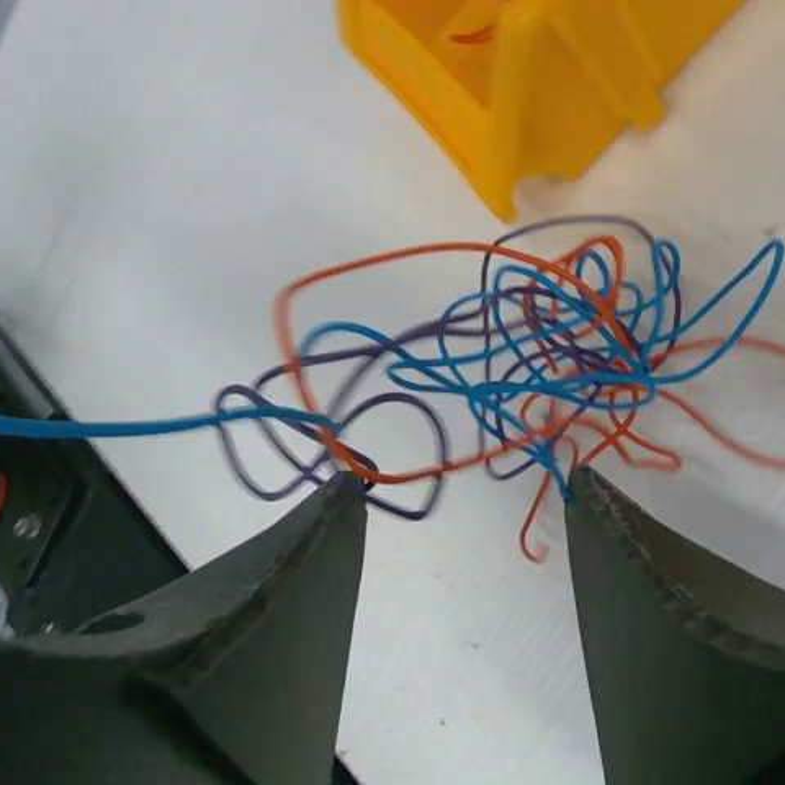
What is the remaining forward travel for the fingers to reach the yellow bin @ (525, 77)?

0.10 m or so.

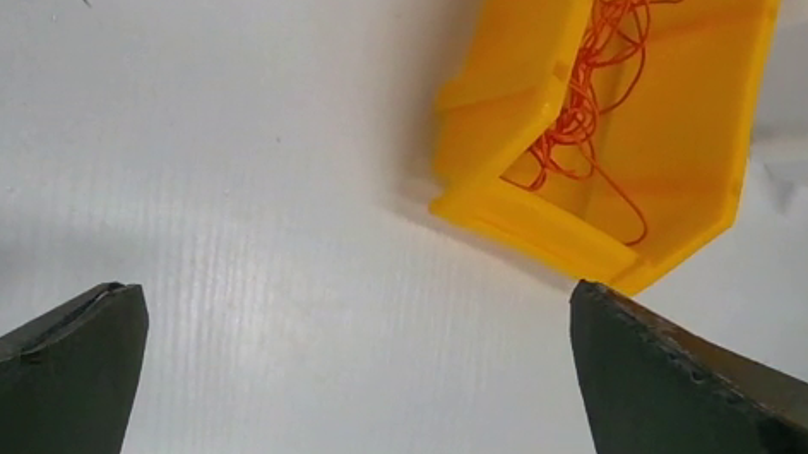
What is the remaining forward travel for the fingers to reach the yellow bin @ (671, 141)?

0.16 m or so.

